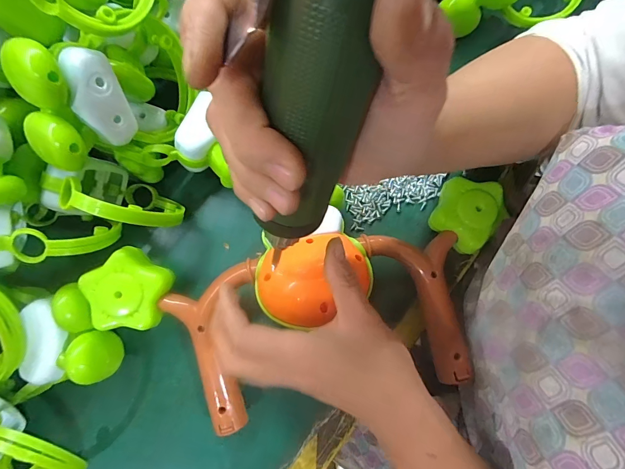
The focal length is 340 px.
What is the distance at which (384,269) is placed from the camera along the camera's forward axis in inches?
13.65

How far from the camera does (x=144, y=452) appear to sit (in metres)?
0.30

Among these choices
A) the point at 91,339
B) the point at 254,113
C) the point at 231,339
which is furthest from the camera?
the point at 91,339

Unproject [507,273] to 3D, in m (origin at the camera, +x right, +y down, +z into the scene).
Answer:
(0.131, 0.026, 0.229)

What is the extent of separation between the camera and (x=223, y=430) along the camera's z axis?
0.915ft

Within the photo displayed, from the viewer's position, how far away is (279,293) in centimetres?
26.2

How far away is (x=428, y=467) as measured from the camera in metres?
0.21

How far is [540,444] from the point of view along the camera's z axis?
0.18 metres

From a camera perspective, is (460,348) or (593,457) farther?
(460,348)

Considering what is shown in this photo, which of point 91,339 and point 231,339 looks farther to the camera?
point 91,339

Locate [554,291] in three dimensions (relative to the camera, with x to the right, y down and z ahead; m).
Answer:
(0.138, 0.032, 0.194)

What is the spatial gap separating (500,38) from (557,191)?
25.4 centimetres

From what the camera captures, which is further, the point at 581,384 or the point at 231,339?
the point at 231,339

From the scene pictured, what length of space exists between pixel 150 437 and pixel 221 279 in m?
0.16

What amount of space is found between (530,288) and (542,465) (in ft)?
0.30

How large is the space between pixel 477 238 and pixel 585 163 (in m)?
0.11

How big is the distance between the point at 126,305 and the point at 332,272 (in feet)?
0.56

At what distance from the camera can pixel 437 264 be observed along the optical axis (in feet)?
0.99

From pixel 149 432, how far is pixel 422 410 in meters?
0.24

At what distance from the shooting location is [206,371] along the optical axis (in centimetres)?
28.6

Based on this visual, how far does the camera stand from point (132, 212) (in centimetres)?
25.7

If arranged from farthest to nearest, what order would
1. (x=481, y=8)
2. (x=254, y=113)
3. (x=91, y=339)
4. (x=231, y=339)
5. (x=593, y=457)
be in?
(x=481, y=8) → (x=91, y=339) → (x=231, y=339) → (x=593, y=457) → (x=254, y=113)

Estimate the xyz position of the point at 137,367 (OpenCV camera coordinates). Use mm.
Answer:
(-161, 122, 313)
